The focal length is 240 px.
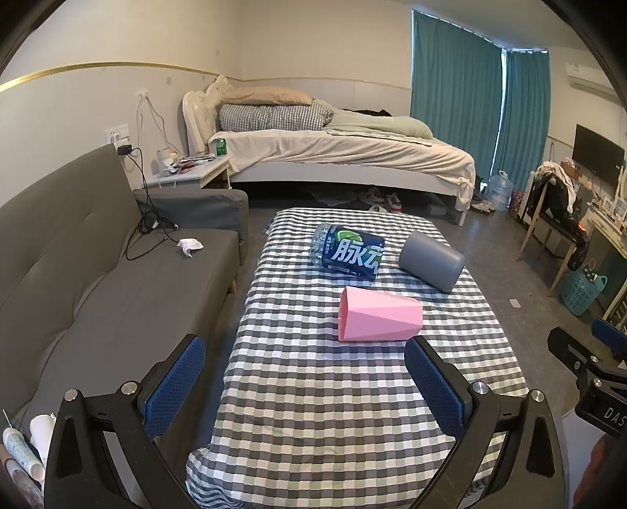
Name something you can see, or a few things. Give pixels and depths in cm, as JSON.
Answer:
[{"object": "grey cup", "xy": [431, 259], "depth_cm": 34.1}, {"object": "checked tablecloth", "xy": [333, 410], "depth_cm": 21.4}, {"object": "grey sofa", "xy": [98, 274], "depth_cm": 64.4}, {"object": "blue-labelled plastic bottle", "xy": [349, 253], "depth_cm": 35.4}, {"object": "pink faceted cup", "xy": [378, 314], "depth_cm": 25.3}]

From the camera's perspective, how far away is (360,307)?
25.3 centimetres

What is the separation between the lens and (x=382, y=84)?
2.233m

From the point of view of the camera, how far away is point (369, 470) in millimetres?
159

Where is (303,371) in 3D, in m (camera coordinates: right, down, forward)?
(-0.001, 0.116, 0.252)

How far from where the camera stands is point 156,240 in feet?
2.818

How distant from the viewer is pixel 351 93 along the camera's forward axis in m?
2.343

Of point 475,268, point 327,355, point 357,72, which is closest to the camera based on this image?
point 327,355

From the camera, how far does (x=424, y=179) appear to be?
1491 mm

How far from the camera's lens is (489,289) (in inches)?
42.87

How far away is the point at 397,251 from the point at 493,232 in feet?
6.459

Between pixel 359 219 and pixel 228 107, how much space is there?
63.54 inches

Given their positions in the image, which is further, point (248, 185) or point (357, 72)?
point (357, 72)

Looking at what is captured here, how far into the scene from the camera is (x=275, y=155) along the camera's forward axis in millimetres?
1502

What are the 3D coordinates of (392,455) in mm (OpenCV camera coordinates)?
(85, 181, 169)

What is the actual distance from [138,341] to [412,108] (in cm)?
348.4

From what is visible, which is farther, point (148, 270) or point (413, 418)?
point (148, 270)

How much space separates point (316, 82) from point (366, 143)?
5.485ft
